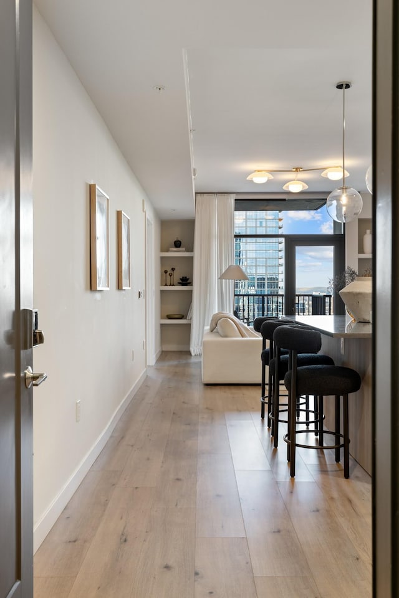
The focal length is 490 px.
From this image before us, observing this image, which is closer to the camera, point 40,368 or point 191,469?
point 40,368

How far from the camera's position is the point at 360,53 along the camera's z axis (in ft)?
11.3

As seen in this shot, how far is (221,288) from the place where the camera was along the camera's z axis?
8.45 m

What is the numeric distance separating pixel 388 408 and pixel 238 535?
171 cm

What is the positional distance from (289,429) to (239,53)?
268cm

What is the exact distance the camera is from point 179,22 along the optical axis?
2344mm

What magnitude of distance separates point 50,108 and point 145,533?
207 cm

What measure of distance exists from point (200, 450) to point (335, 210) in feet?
8.38

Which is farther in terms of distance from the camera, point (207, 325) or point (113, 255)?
point (207, 325)

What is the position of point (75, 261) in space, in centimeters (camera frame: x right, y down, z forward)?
(-72, -22, 283)

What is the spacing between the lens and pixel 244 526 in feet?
7.64

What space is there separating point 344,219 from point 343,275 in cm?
402

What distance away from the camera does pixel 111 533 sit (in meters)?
2.26

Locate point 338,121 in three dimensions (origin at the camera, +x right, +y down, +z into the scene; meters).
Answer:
(1.40, -1.79, 4.91)

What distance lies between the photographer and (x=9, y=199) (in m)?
1.21

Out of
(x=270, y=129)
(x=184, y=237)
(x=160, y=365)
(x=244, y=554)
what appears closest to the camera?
(x=244, y=554)

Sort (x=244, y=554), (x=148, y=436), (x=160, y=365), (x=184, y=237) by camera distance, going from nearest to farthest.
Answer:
(x=244, y=554)
(x=148, y=436)
(x=160, y=365)
(x=184, y=237)

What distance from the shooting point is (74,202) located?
2826 millimetres

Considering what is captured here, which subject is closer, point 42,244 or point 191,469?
point 42,244

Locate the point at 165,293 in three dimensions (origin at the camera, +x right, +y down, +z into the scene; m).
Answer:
(-0.63, -0.11, 9.04)

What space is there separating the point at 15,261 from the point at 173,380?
501cm

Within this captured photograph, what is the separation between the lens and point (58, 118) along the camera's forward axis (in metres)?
2.53

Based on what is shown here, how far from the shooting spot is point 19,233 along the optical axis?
128 centimetres
